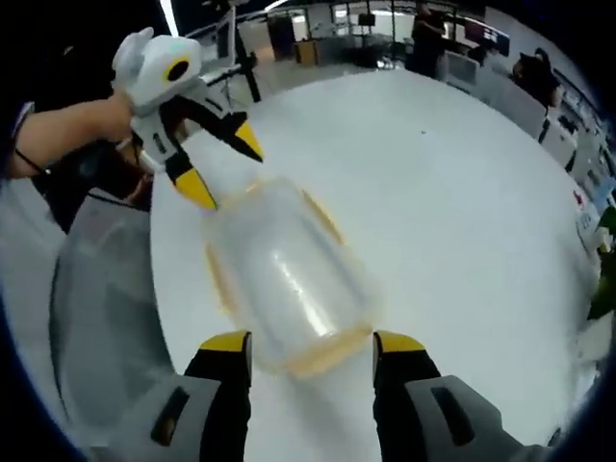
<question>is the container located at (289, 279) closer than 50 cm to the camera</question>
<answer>yep</answer>
